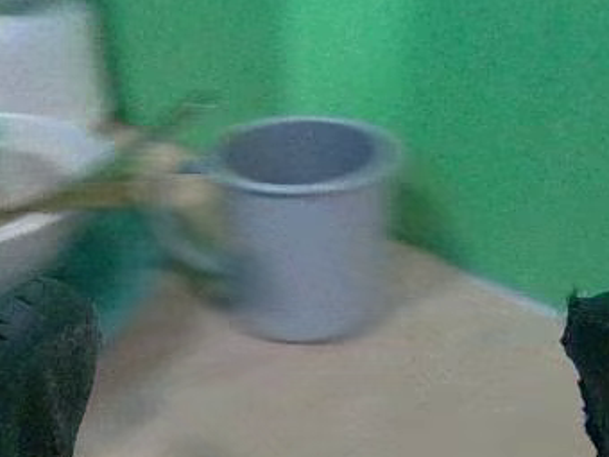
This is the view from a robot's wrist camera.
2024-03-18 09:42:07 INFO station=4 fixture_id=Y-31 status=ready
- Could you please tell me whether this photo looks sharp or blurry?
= Blurry
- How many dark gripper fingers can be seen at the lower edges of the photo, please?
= Two
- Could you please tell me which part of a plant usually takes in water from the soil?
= The roots
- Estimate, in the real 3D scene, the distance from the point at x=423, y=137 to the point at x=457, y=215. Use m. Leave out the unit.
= 0.04
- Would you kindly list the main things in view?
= There is a grey mug on a tan surface, part of a white bowl, a green wall and dark gripper fingers.
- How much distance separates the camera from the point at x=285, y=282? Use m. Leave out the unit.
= 0.29
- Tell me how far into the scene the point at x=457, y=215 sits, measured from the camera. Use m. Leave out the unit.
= 0.35
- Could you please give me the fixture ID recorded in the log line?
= Y-31
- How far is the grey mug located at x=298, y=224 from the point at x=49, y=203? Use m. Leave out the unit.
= 0.09
